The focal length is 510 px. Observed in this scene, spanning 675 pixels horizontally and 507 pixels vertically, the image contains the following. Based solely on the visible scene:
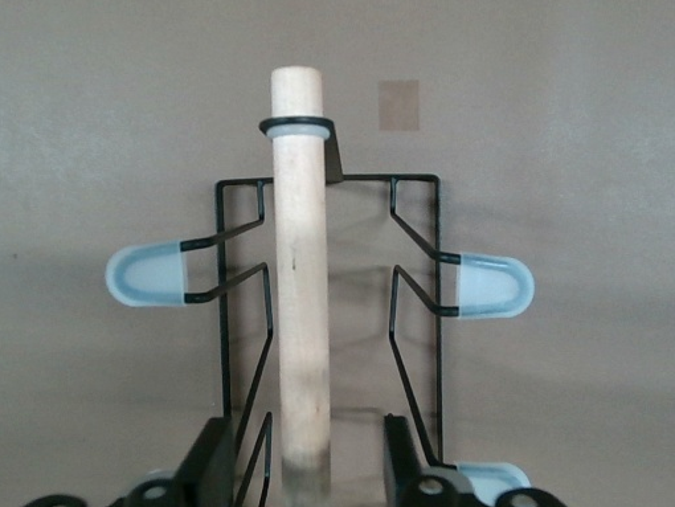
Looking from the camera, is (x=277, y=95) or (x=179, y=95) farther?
(x=179, y=95)

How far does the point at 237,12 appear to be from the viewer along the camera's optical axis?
303 mm

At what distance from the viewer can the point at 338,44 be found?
11.89 inches

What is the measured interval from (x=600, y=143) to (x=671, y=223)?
0.064m

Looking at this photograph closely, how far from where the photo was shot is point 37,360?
12.57 inches

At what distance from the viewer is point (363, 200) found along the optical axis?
1.005ft

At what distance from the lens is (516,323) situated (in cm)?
30.7

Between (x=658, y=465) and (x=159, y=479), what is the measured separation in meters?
0.310

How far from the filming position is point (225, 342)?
0.314 m

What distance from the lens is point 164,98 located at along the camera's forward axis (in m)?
0.308

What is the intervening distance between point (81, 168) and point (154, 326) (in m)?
0.106

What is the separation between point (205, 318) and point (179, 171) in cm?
9.1

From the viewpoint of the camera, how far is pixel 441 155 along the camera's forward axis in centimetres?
30.3

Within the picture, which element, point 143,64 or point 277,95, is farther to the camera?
point 143,64

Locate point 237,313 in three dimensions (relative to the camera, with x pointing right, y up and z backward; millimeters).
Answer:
(-61, -36, -313)

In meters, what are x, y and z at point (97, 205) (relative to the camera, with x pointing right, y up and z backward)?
(-0.147, 0.029, -0.313)
